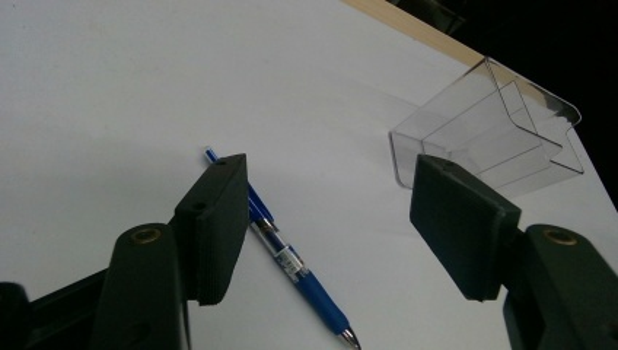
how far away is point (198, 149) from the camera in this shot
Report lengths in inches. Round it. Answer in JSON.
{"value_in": 8}
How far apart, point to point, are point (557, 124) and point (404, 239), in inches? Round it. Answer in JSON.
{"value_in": 7}
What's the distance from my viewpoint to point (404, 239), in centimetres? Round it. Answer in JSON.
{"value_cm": 25}
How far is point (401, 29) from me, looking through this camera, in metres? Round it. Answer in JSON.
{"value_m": 0.44}
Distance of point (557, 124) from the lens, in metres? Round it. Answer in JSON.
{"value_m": 0.28}
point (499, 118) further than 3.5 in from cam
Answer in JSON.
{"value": true}
